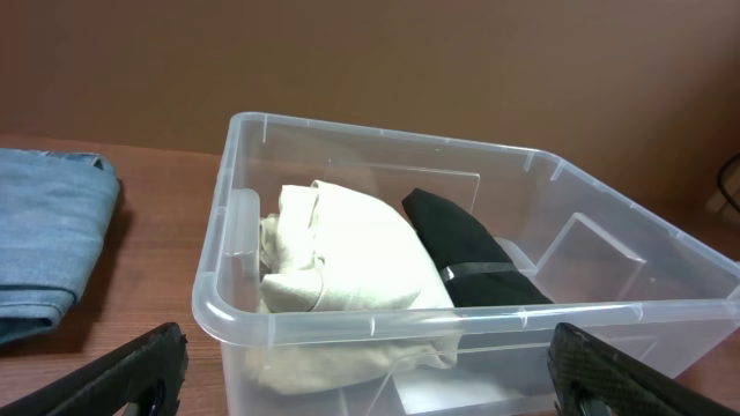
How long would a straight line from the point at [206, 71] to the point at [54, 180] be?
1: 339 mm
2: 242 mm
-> 2
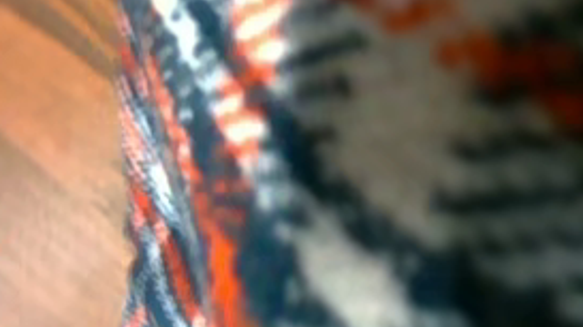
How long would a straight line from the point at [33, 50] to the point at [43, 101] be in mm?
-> 19 mm.
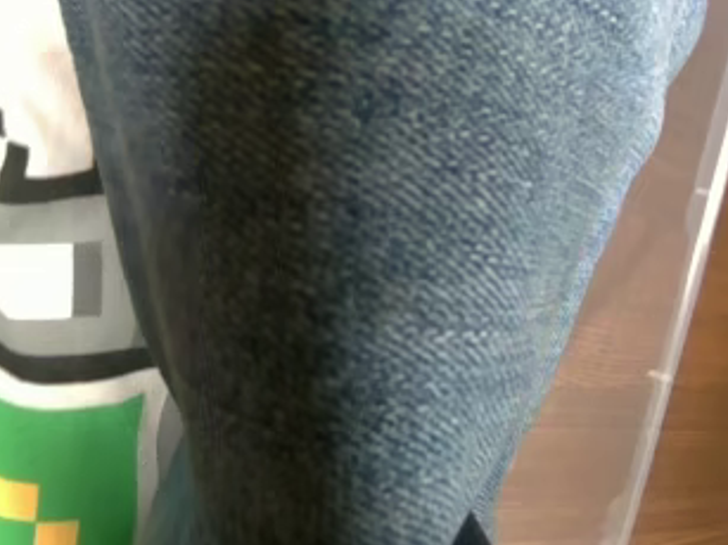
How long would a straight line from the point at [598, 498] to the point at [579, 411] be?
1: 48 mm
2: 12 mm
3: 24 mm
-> 3
